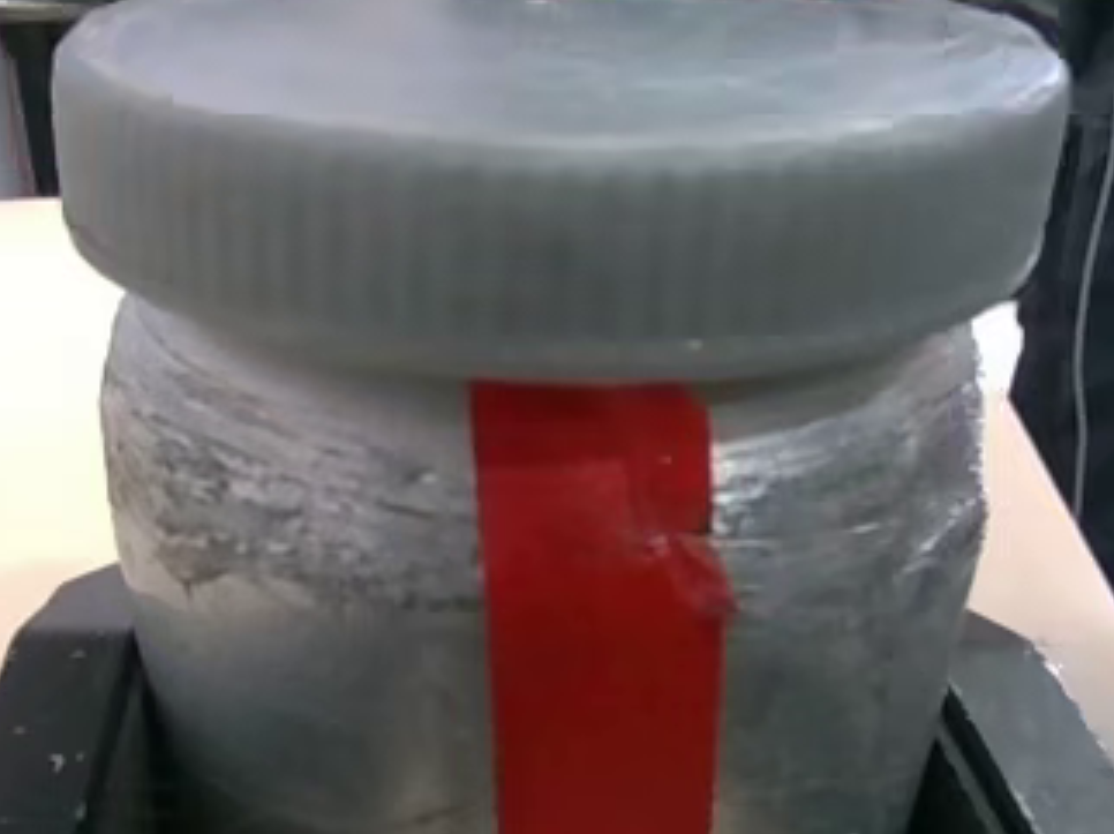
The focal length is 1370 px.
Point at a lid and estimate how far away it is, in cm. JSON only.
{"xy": [236, 174], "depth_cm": 5.6}
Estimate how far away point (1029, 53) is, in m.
0.066
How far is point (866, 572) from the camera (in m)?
0.061
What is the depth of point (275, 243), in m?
0.056
